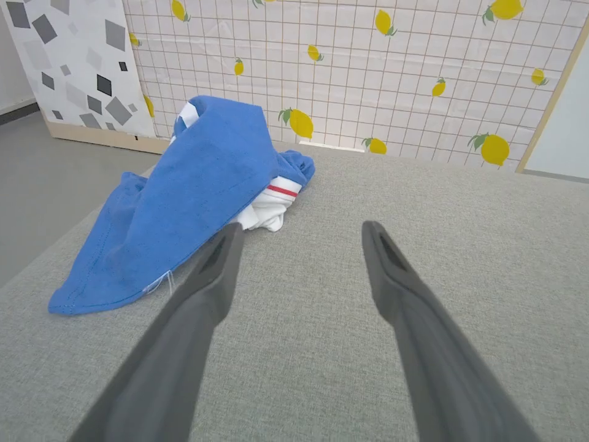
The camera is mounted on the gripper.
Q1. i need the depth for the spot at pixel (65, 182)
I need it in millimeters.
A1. The depth is 1047 millimeters.

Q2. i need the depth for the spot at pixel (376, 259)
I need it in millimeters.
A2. The depth is 93 millimeters.

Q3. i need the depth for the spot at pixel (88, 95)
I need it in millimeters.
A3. The depth is 1093 millimeters.

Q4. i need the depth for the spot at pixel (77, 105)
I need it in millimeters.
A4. The depth is 1138 millimeters.

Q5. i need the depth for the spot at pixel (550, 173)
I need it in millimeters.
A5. The depth is 1039 millimeters.

